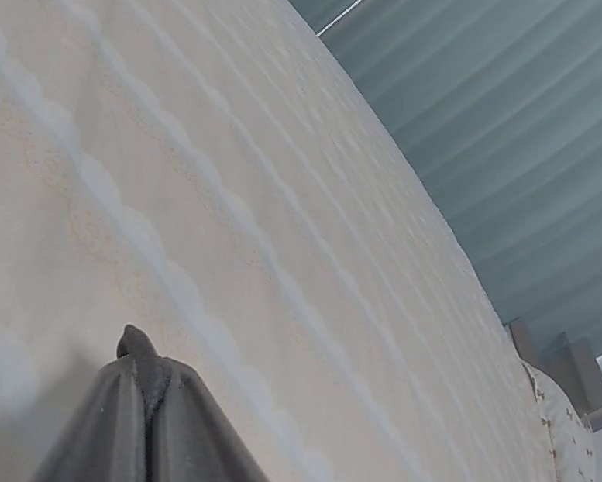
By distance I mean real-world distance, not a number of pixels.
Euclidean distance the spot at pixel (431, 82) to the spot at pixel (239, 383): 1339 mm
the spot at pixel (239, 383) vs the spot at pixel (25, 168) nearer camera: the spot at pixel (25, 168)
distance camera to the spot at pixel (237, 264): 203 mm
the spot at pixel (463, 273) or the spot at pixel (163, 23) farther away: the spot at pixel (463, 273)
the spot at pixel (431, 82) distance from lens: 1293 mm
camera depth of the spot at pixel (68, 188): 127 mm
